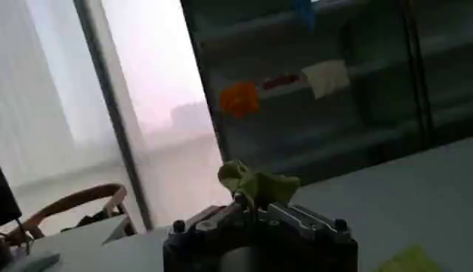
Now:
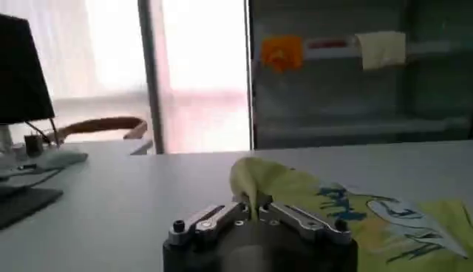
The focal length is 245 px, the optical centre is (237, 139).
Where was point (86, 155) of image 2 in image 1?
[58, 255]
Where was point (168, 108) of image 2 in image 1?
[144, 167]
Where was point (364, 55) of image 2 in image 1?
[313, 85]
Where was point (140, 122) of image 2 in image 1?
[117, 188]
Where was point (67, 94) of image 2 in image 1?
[36, 175]
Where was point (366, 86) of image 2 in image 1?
[325, 108]
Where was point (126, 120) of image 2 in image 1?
[103, 189]
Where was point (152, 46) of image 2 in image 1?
[117, 111]
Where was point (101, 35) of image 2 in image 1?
[64, 110]
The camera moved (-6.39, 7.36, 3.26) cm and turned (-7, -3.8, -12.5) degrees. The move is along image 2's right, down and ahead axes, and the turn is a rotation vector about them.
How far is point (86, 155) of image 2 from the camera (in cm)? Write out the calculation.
Same point in image 1: (58, 255)
Lens distortion: small
With the camera's turn undone = (58, 255) rotated by (7, 3.8, 12.5) degrees = (72, 181)
Shift in y = 181 - 155 = 26 px
Pixels from centre = 181 - 139 = 42 px
Depth = (focal length * move down - pixels from centre * move ahead) / shift = (245 * 7.36 - 42 * 3.26) / 26 = (1803.2 - 136.92) / 26 = 1666.28 / 26 = 64.1 cm
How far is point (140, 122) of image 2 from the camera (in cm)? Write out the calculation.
Same point in image 1: (117, 188)
Lens distortion: small
With the camera's turn undone = (117, 188) rotated by (7, 3.8, 12.5) degrees = (133, 133)
Shift in y = 133 - 122 = 11 px
Pixels from centre = 133 - 139 = -6 px
Depth = (focal length * move down - pixels from centre * move ahead) / shift = (245 * 7.36 - (-6) * 3.26) / 11 = (1803.2 - (-19.56)) / 11 = 1822.76 / 11 = 165.7 cm
